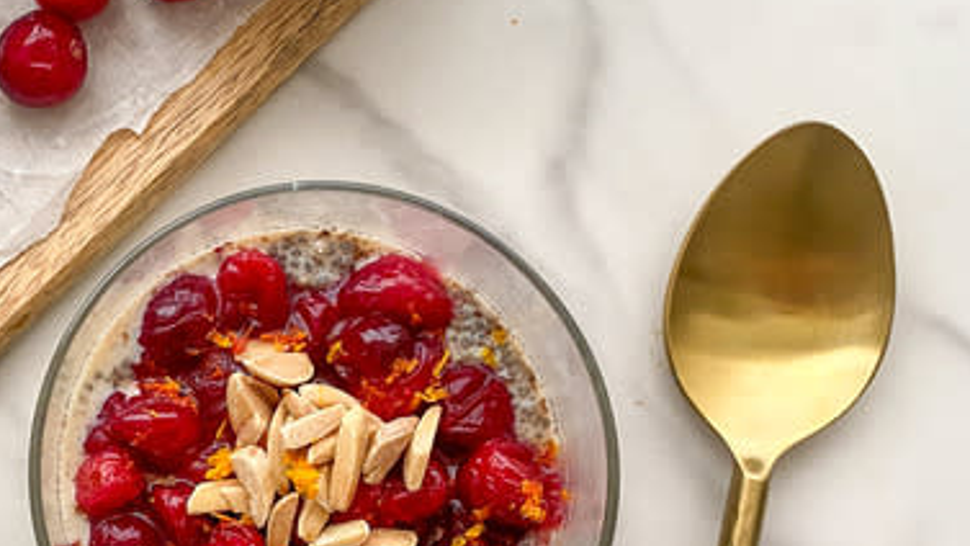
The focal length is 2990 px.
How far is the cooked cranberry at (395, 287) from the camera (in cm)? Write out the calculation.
Edges: (341, 284), (455, 306)
Real span ≈ 2.1 cm
Apparent span = √((455 − 341)² + (306 − 284)²) = 116 px
Depth = focal length × real span ÷ apparent span = 2990 × 2.1 ÷ 116 = 54.1 cm
